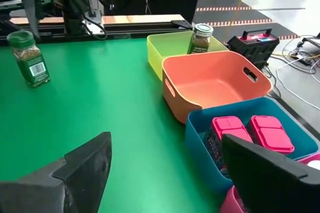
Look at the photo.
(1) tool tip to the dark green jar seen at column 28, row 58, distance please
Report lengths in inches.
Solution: 15.2
